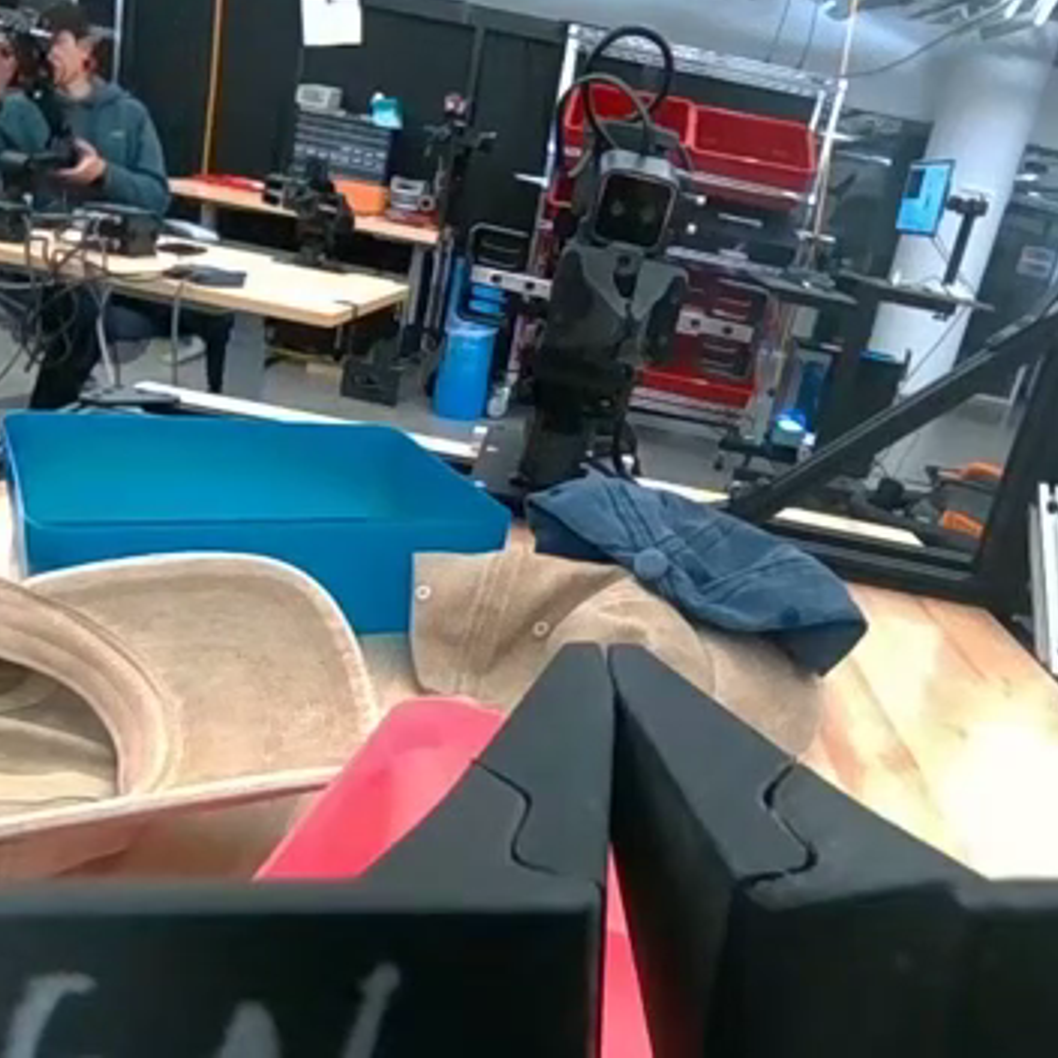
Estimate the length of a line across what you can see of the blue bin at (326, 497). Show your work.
Real span ≈ 29.2 cm
Edges: (18, 515), (505, 534)
Span in the image = √((505 − 18)² + (534 − 515)²) = 487 px
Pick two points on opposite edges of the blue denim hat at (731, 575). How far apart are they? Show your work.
Real span ≈ 18.6 cm
Edges: (546, 493), (862, 634)
Span in the image = √((862 − 546)² + (634 − 493)²) = 346 px
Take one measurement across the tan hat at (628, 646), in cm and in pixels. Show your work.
Real span ≈ 20.7 cm
Edges: (413, 613), (811, 674)
Span in the image = √((811 − 413)² + (674 − 613)²) = 403 px
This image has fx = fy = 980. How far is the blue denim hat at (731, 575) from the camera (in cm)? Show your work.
Distance = focal length × real span ÷ span in the image = 980 × 18.6 ÷ 346 = 52.7 cm
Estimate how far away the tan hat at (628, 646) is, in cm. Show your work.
Distance = focal length × real span ÷ span in the image = 980 × 20.7 ÷ 403 = 50.3 cm
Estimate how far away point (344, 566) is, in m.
0.512
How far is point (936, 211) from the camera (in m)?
4.053
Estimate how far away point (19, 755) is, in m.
0.380
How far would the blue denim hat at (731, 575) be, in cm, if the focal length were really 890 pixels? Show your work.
Distance = focal length × real span ÷ span in the image = 890 × 18.6 ÷ 346 = 47.8 cm
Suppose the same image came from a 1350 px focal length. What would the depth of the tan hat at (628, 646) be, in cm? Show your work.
Distance = focal length × real span ÷ span in the image = 1350 × 20.7 ÷ 403 = 69.3 cm
